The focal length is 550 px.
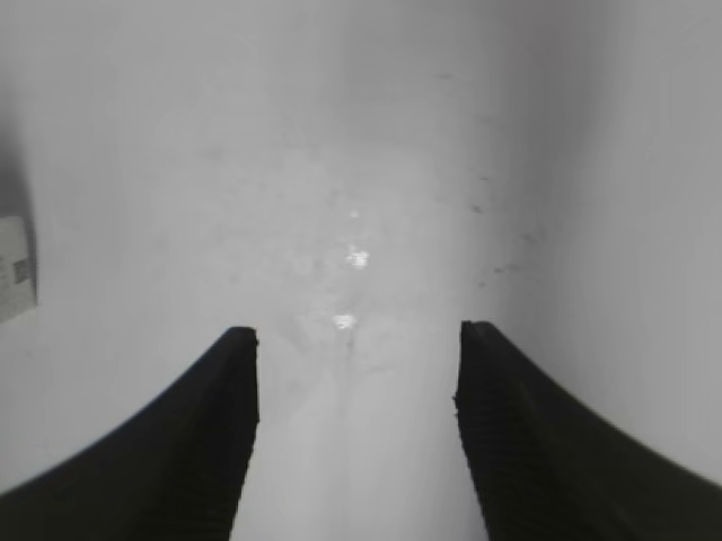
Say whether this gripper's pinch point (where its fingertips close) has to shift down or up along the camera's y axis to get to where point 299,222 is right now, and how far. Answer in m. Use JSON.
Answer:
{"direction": "up", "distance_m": 0.039}

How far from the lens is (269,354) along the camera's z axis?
0.292 m

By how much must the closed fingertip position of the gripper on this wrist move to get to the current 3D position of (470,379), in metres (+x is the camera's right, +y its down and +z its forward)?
(0.022, 0.000, -0.013)

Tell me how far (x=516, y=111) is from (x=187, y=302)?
0.186 m

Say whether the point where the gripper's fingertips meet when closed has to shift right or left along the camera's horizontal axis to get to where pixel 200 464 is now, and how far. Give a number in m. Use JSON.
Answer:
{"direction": "left", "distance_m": 0.023}

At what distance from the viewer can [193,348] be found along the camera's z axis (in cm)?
29.5

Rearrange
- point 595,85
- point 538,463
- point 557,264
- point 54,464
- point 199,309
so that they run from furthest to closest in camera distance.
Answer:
1. point 54,464
2. point 199,309
3. point 557,264
4. point 595,85
5. point 538,463

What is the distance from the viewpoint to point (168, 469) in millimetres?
70

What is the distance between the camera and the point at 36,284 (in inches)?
11.55

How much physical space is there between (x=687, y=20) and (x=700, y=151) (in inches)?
2.16

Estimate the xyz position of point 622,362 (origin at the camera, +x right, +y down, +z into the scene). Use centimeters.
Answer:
(12.7, 5.5, 27.5)

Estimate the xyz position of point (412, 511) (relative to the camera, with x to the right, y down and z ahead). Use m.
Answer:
(0.027, 0.147, 0.313)

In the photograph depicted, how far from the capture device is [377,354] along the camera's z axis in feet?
0.939

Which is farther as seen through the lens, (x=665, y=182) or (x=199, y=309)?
(x=199, y=309)

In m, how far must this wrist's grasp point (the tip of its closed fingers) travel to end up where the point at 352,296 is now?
0.157

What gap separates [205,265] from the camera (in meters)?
0.280

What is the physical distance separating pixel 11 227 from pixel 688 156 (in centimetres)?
32.4

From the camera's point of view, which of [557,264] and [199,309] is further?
[199,309]

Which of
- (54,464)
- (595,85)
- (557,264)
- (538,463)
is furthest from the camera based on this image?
(54,464)

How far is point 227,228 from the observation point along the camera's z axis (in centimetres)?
27.3

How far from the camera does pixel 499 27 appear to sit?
23.5 cm

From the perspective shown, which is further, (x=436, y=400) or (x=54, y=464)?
(x=54, y=464)

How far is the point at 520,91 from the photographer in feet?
0.794

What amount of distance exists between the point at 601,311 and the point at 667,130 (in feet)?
0.287

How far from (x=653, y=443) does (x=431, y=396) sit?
116 millimetres

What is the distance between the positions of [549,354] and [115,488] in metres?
0.246

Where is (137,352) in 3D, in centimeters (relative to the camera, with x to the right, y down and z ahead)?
(-12.2, 5.5, 30.0)
